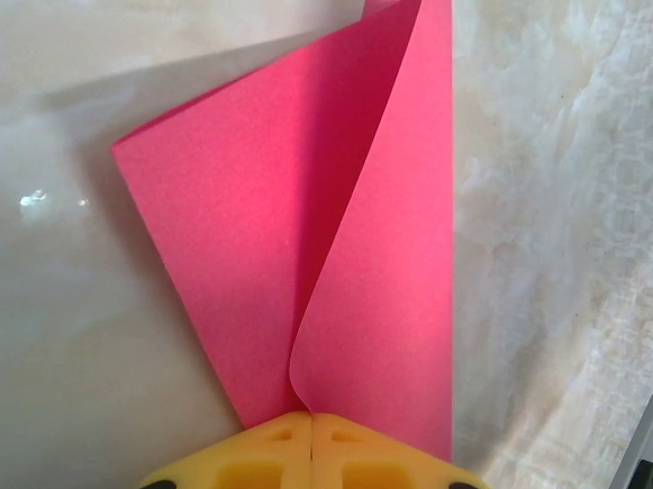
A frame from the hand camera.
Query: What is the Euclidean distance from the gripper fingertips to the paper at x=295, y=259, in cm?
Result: 3.9
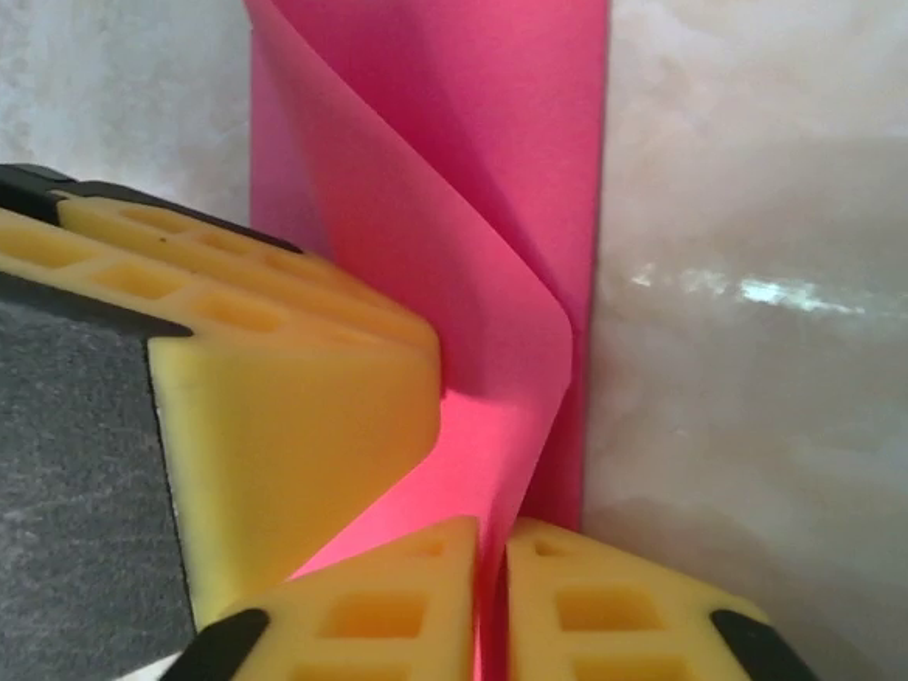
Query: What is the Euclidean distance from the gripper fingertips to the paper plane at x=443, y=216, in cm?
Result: 5.2
